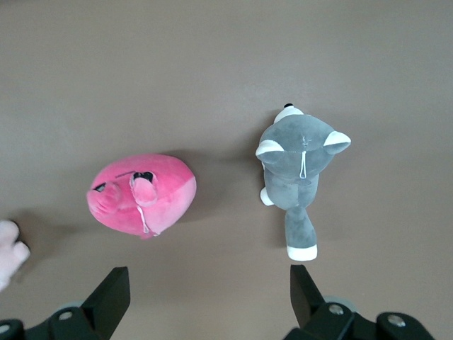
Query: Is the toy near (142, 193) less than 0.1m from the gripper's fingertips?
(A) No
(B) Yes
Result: (A) No
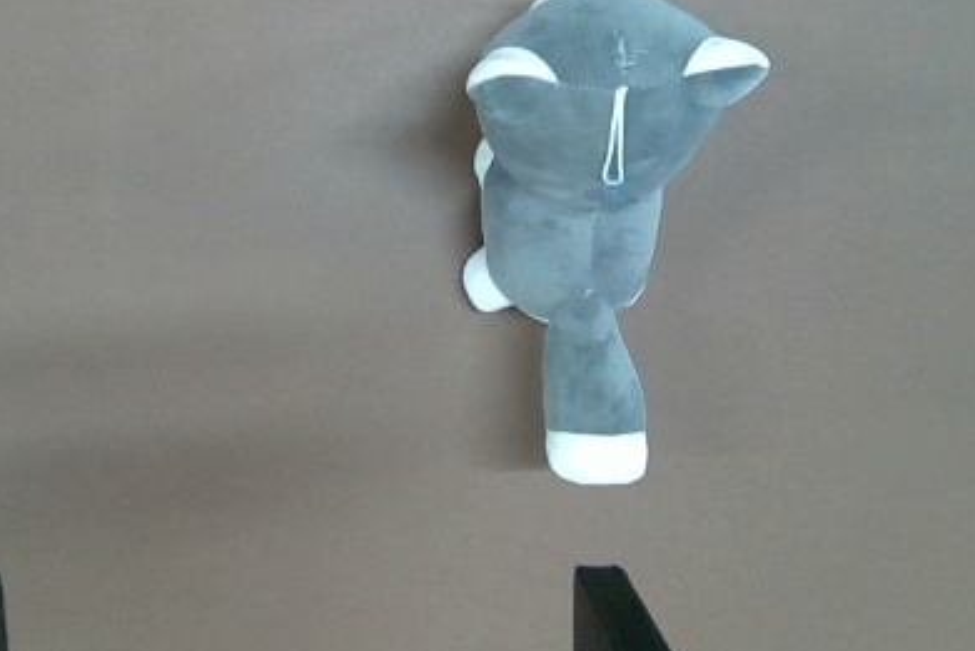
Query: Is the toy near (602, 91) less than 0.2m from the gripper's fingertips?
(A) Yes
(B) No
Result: (B) No
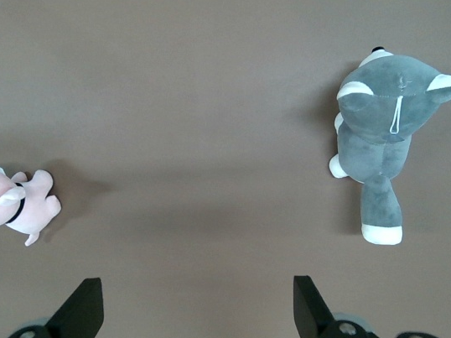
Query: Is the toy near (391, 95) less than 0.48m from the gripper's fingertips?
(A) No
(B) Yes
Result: (B) Yes
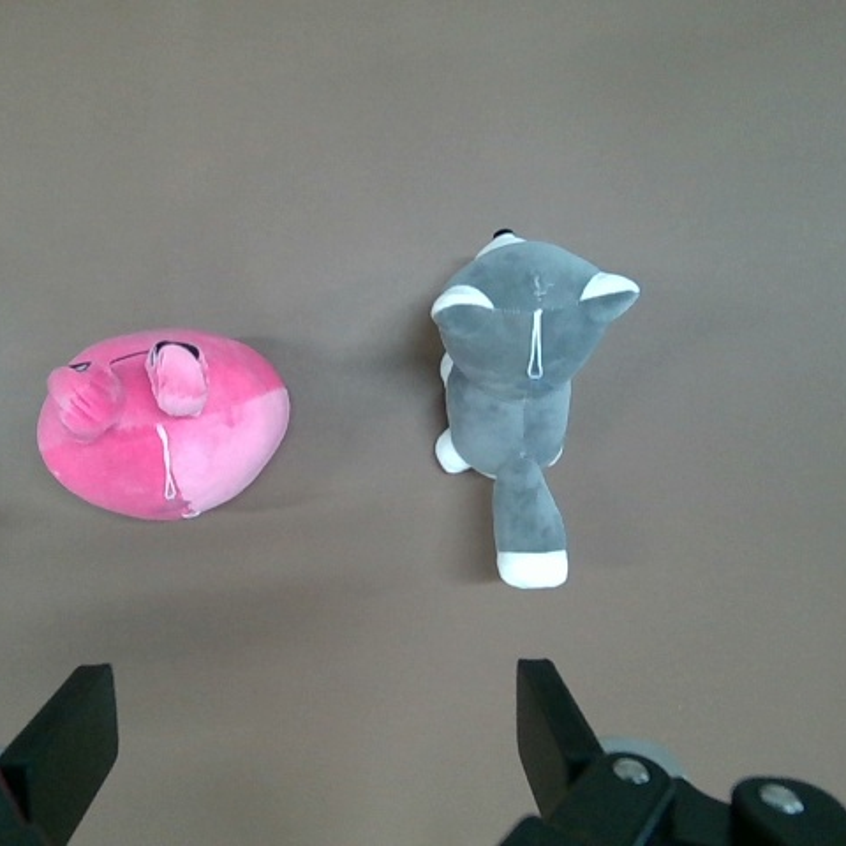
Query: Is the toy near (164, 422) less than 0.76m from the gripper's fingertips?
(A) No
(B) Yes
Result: (B) Yes
